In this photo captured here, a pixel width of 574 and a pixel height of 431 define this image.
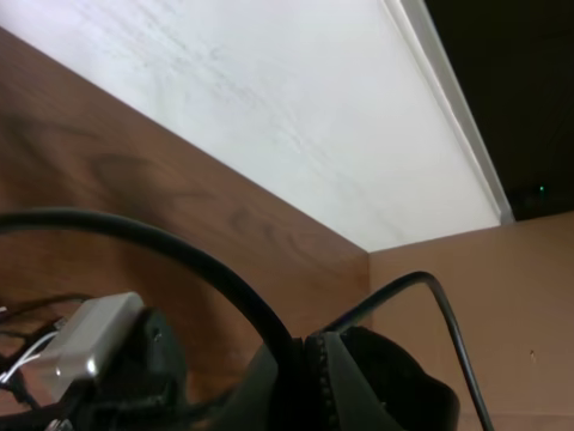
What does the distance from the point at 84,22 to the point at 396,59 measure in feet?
1.13

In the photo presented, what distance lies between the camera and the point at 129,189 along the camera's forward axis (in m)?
0.51

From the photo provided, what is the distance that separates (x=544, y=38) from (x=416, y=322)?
0.78m

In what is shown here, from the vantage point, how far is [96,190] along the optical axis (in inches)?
18.45

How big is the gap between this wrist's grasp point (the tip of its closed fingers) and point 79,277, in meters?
0.41

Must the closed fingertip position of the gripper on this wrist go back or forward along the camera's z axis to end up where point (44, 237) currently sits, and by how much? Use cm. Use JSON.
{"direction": "forward", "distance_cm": 31.2}

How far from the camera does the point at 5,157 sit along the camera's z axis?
1.299 ft

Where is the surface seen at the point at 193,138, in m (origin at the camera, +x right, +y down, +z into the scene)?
(-0.143, -0.118, 0.602)

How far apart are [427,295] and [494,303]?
0.515ft

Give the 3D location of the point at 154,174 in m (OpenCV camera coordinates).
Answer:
(-0.182, -0.057, 0.546)

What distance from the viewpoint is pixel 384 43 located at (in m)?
0.43

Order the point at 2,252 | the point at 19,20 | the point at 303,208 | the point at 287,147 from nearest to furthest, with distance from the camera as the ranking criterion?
1. the point at 2,252
2. the point at 19,20
3. the point at 287,147
4. the point at 303,208

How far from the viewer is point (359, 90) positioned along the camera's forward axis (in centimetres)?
50.1

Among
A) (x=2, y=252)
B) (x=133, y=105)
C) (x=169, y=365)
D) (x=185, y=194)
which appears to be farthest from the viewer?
(x=185, y=194)

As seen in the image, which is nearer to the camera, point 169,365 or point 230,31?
point 169,365

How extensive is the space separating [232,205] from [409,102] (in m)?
0.33

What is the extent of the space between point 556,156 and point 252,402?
1.05 m

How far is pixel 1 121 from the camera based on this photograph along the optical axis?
0.40 metres

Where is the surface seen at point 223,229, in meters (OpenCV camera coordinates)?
(-0.103, 0.022, 0.634)

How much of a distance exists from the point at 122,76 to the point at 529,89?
0.94 meters

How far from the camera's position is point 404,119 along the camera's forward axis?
552mm

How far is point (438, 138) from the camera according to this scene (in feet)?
1.95

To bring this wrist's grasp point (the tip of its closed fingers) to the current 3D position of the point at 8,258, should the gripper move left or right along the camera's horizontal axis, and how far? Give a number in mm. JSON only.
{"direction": "left", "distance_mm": 268}

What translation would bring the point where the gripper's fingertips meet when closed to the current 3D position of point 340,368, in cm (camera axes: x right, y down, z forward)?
(0.7, -0.5, -2.3)

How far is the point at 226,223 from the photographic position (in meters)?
0.65

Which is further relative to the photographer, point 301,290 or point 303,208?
point 303,208

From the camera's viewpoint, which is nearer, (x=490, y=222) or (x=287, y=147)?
(x=287, y=147)
